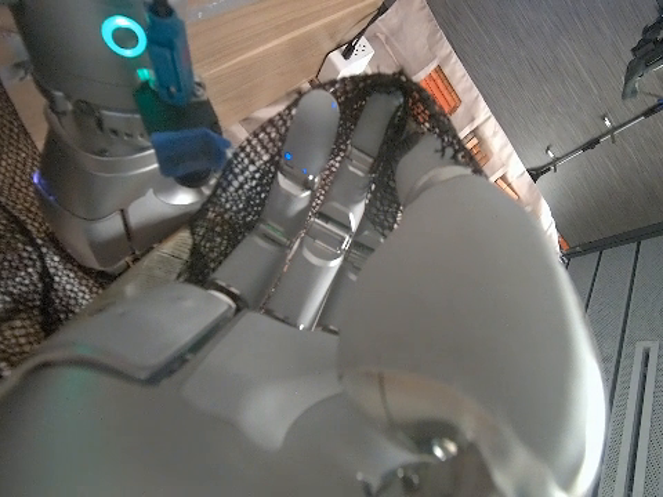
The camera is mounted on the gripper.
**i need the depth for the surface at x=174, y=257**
Roughly 19.2 cm.

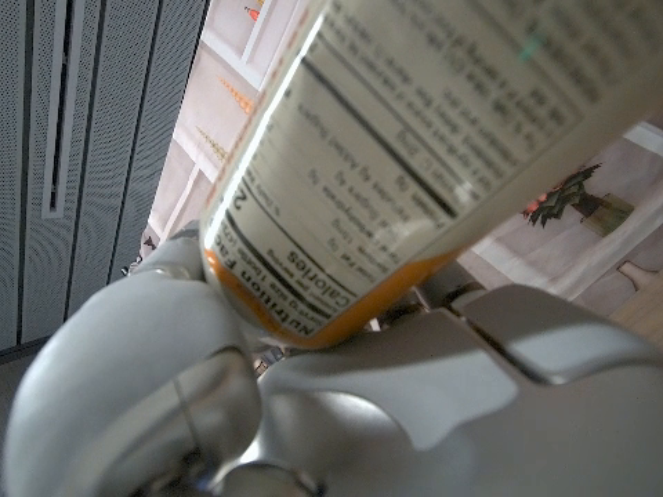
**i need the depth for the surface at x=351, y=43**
Roughly 5.1 cm.

